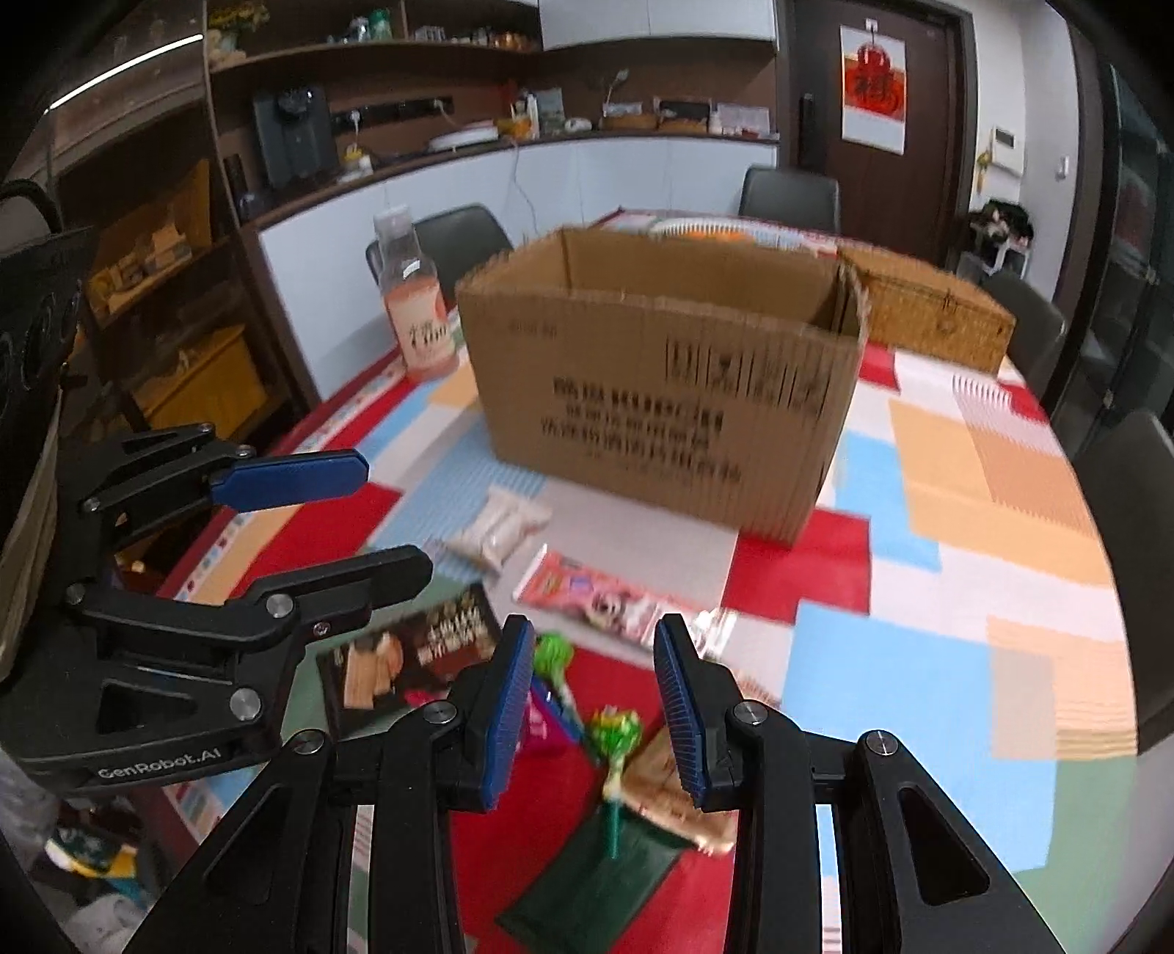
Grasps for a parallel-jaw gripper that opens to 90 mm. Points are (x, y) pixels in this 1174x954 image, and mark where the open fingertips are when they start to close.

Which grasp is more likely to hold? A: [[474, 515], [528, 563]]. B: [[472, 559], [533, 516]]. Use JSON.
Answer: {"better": "A", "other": "too_narrow"}

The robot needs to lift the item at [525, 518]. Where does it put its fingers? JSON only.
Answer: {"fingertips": [[460, 522], [549, 557]]}

